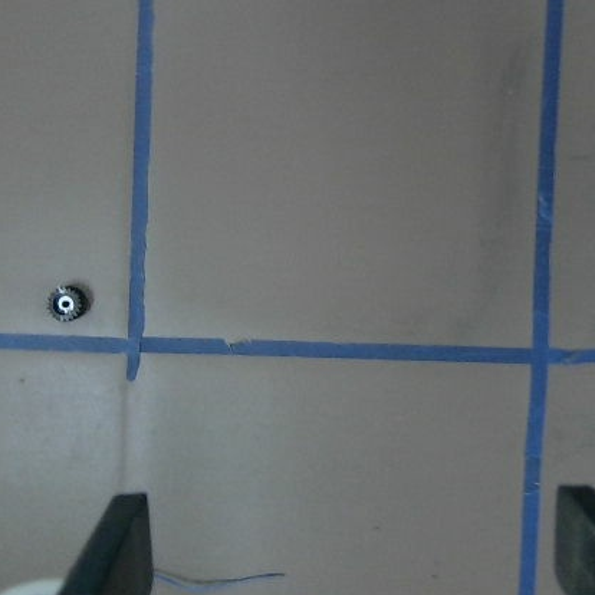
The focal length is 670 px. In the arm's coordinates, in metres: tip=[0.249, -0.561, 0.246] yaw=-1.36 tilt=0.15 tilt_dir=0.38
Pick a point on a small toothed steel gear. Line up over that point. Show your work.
Small toothed steel gear: at (68, 303)
Going straight down, the gripper lands at: (331, 372)
Offset right in the picture ~ -0.159 m
Offset up in the picture ~ 0.045 m
Picture right, in the arm's axes = (cos(yaw), sin(yaw)) = (cos(-1.36), sin(-1.36)) = (0.209, -0.978)
Picture up, in the arm's axes = (-sin(yaw), cos(yaw)) = (0.978, 0.209)
Move = offset right * picture right + offset up * picture up = -0.159 * (0.209, -0.978) + 0.045 * (0.978, 0.209) = (0.011, 0.165) m
Target = tip + move = (0.249, -0.561) + (0.011, 0.165) = (0.260, -0.396) m
Length of the move = sqrt(0.011**2 + 0.165**2) = 0.165 m
Lined up already (within 0.02 m)? 0.165 >= 0.02, so no
